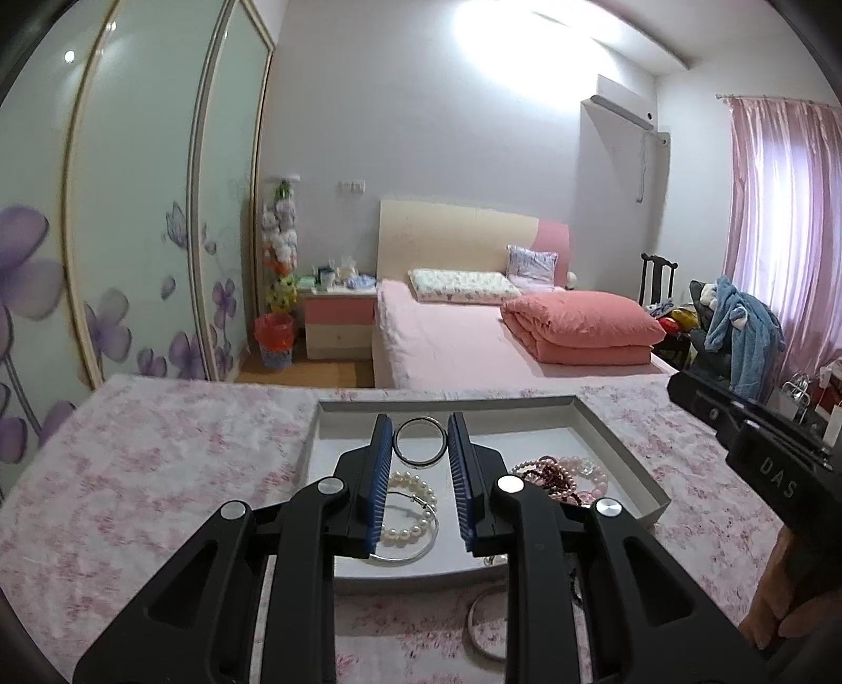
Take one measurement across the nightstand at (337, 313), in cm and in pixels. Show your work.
True span ≈ 47.3 cm
Opposite edges: (337, 286), (337, 359)
Apparent span = 359 - 286 = 73 px
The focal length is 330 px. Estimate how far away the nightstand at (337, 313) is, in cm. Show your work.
Distance = focal length * true span / apparent span = 330 * 47.3 / 73 = 213.8 cm
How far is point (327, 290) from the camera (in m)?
1.938
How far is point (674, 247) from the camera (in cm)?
225.3
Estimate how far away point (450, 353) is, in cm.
129.7
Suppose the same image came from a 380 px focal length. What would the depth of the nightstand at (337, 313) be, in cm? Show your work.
Distance = focal length * true span / apparent span = 380 * 47.3 / 73 = 246.2 cm
